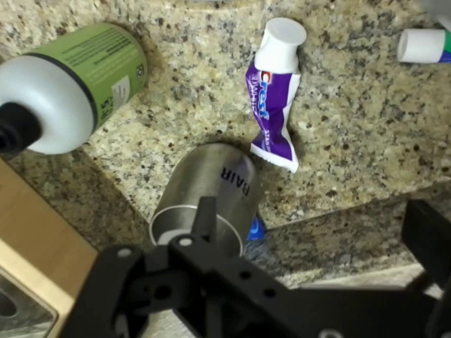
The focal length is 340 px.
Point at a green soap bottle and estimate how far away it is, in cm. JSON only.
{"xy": [84, 84], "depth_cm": 22.5}
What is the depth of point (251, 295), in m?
0.08
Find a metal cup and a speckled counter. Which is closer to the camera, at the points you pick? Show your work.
Metal cup: at (216, 182), depth ≈ 28.1 cm
Speckled counter: at (371, 145), depth ≈ 32.1 cm
Comparison: 28.1 < 32.1
Closer to the camera: metal cup
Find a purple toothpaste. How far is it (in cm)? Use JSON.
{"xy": [272, 113], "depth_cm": 30.4}
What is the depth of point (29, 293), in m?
0.32
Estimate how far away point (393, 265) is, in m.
0.30
